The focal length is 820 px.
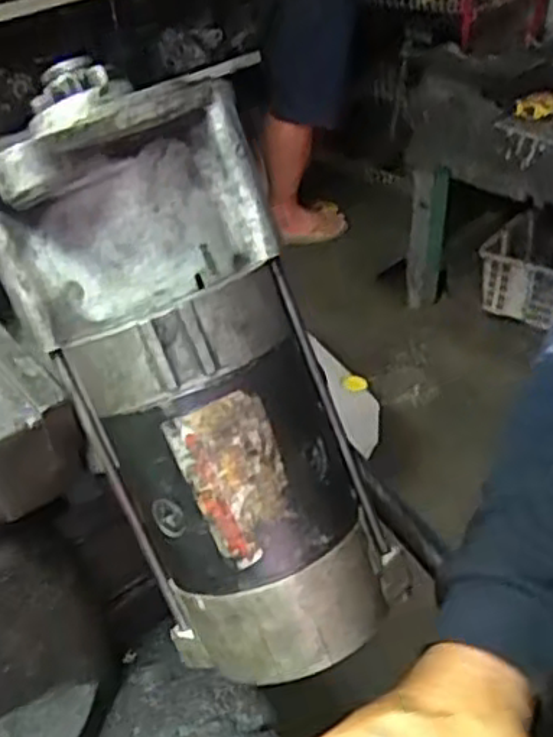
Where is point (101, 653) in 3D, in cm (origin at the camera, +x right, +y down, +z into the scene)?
(-11.1, 18.1, 49.6)

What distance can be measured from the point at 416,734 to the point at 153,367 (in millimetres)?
166

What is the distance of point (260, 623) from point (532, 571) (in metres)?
0.125

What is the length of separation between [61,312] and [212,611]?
0.124 meters

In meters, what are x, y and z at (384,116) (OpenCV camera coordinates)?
(0.339, -0.800, 2.786)

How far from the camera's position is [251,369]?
27.9cm

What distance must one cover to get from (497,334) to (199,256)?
6.711ft

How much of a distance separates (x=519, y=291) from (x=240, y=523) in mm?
1949

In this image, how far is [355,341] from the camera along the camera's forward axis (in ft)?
7.020

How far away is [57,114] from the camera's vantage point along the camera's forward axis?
30.1 centimetres

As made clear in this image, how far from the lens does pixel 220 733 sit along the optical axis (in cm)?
50.8

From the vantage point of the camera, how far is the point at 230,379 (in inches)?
10.88

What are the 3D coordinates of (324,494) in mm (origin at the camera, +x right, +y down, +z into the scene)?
(17, 47, 298)

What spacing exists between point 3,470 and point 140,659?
0.252m

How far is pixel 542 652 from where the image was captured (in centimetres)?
33.3

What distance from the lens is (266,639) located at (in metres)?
0.292

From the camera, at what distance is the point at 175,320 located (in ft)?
0.875

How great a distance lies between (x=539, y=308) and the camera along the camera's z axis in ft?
7.046
